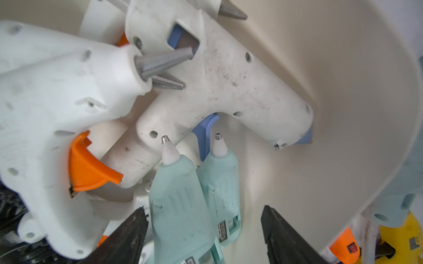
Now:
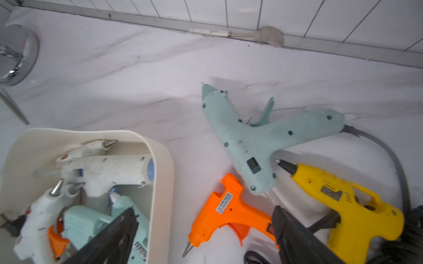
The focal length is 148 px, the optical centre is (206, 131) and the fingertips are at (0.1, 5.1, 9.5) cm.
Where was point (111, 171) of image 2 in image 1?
[259, 96]
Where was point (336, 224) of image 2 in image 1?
[385, 255]
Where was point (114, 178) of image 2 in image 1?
[254, 111]
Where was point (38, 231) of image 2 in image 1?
[55, 136]
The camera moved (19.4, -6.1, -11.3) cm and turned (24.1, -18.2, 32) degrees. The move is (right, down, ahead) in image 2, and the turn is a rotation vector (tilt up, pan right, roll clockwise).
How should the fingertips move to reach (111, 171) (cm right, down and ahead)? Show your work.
Same point in image 1: (259, 96)
Lens distortion: small
With the camera's turn undone = (259, 96) rotated by (-24.1, 18.2, -32) degrees = (300, 117)
Disparity in x = 300 − 111 = 189 px
Pixels from centre = 300 − 206 = 94 px
Depth = (focal length × move right − pixels from centre × move ahead) / disparity = (148 × 19.4 − 94 × (-11.3)) / 189 = (2871.2 − (-1062.2)) / 189 = 3933.4 / 189 = 20.8 cm
Right of the camera ≈ -13.3 cm
Down from the camera ≈ 5.3 cm
Offset = (right, down, depth) − fingertips = (-13.3, 5.3, 20.8) − (0.1, 5.1, 9.5) = (-13.4, 0.2, 11.3) cm
Between the fingers? no
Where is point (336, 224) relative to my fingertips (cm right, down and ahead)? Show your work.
Same point in image 1: (385, 255)
Lens distortion: small
With the camera's turn undone = (385, 255) rotated by (-24.1, 18.2, -32) degrees = (1175, 271)
Disparity in x = 1175 − 336 = 839 px
Pixels from centre = 1175 − 206 = 969 px
Depth = (focal length × move right − pixels from centre × move ahead) / disparity = (148 × 19.4 − 969 × (-11.3)) / 839 = (2871.2 − (-10949.7)) / 839 = 13820.9 / 839 = 16.5 cm
Right of the camera ≈ 14.5 cm
Down from the camera ≈ 9.7 cm
Offset = (right, down, depth) − fingertips = (14.5, 9.7, 16.5) − (0.1, 5.1, 9.5) = (14.4, 4.6, 7.0) cm
Between the fingers? no
